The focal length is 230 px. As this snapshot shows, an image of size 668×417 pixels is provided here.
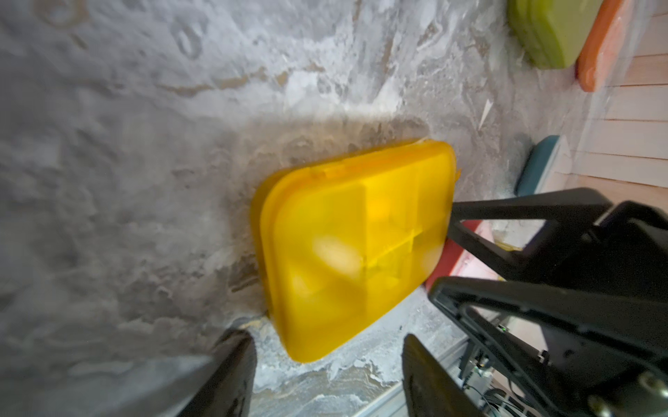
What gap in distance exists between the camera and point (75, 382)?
0.063 meters

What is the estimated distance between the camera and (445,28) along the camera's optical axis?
107 millimetres

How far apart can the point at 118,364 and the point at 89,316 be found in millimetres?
18

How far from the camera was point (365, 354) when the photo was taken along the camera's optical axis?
0.520ft

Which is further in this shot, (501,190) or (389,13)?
(501,190)

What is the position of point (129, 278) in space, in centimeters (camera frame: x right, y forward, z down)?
(-5.4, 6.3, 1.6)

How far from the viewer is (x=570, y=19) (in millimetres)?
136

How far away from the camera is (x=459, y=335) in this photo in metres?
0.293

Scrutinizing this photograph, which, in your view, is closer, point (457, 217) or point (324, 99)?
point (324, 99)

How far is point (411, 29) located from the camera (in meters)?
0.096

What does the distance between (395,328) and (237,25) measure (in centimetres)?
18.5

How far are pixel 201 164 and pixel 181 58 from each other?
2.4 cm

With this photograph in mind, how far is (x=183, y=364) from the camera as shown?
8.0cm

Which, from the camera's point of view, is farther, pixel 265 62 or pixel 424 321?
pixel 424 321

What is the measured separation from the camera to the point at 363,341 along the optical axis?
0.497ft

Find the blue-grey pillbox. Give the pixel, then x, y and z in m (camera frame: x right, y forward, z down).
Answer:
(538, 162), at (0.207, 0.229, -0.047)

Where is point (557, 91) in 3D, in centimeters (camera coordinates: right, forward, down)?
(22.7, 23.1, -11.4)

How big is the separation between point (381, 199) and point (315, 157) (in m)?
0.028
